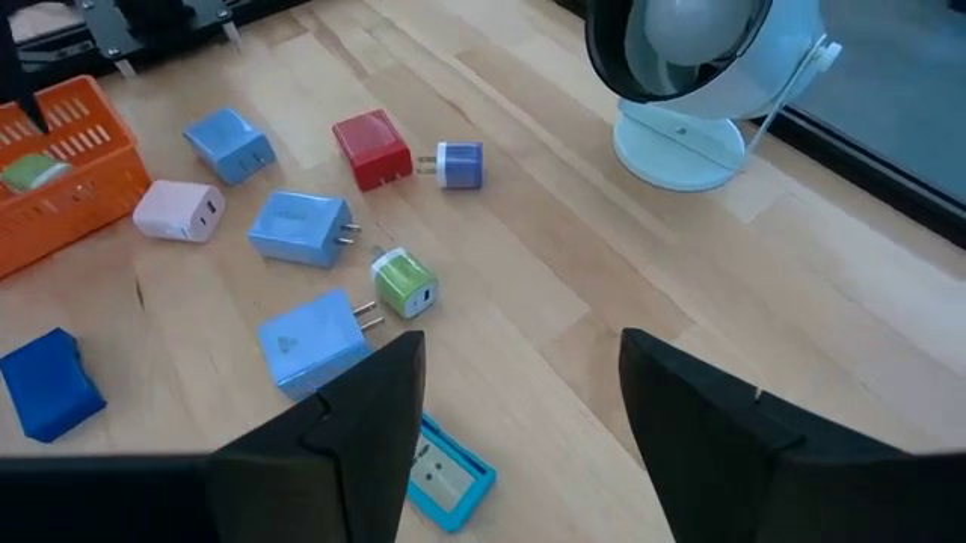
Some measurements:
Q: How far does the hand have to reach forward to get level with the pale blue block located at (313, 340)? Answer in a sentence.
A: The approach depth from the fingertips to the pale blue block located at (313, 340) is about 15.9 centimetres.
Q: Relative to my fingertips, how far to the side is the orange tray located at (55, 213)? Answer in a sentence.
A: To line the gripper up with the orange tray located at (55, 213), it needs to move 30.7 centimetres to the left.
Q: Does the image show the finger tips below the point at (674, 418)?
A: No.
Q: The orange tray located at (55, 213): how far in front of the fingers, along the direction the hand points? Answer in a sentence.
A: Projected onto the approach axis, the distance from the fingertips to the orange tray located at (55, 213) comes to 23.3 centimetres.
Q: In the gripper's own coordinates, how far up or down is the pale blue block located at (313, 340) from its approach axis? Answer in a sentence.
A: The gripper's vertical error to the pale blue block located at (313, 340), expressed in its own frame, is 8.5 centimetres down.
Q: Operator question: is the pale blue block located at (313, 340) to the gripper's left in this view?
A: Yes
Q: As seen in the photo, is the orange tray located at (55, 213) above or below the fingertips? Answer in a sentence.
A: In the photo, the orange tray located at (55, 213) is above the fingertips.
